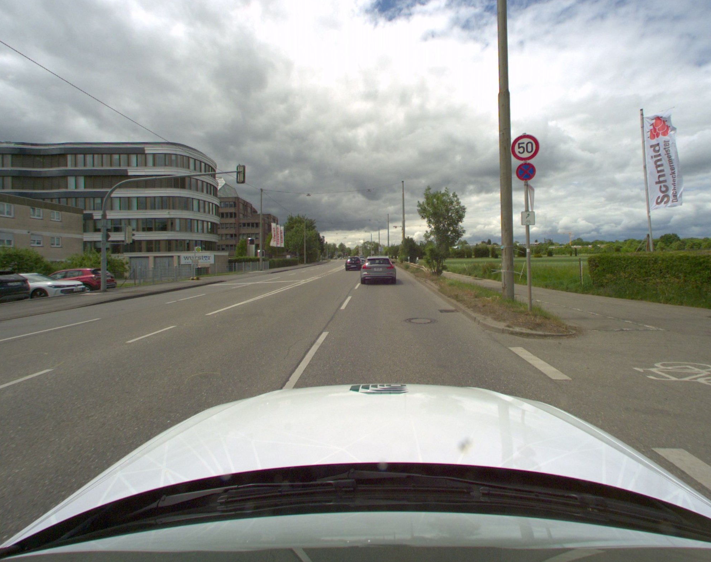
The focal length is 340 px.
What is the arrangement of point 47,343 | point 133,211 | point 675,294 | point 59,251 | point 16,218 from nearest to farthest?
point 47,343 → point 675,294 → point 16,218 → point 59,251 → point 133,211

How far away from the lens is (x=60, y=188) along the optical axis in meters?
56.4

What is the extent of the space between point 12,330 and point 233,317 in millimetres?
5439

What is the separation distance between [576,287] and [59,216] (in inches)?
2044

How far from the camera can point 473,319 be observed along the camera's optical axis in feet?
25.6

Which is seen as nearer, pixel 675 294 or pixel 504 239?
pixel 504 239

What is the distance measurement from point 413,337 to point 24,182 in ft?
246

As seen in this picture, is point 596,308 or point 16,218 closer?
point 596,308

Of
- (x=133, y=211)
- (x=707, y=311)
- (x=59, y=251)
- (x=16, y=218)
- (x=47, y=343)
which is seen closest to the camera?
(x=47, y=343)

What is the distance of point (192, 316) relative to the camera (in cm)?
955

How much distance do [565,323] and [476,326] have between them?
8.68 ft

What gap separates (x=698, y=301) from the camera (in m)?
10.8

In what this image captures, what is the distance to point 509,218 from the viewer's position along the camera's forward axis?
28.5ft

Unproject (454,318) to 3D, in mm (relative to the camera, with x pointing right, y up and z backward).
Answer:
(2379, -863, -8157)

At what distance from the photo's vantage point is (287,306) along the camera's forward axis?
10769 millimetres

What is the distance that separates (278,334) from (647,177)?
1676 centimetres

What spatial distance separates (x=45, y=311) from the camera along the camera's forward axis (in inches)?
497

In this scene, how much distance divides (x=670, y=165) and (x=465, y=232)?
949 centimetres

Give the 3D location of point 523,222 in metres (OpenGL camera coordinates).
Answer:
(4.07, 1.40, -8.01)

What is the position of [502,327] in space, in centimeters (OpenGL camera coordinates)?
(296, -90, -682)

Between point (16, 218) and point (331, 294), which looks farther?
point (16, 218)

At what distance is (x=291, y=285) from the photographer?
18730 millimetres

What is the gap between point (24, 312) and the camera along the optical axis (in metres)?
12.6
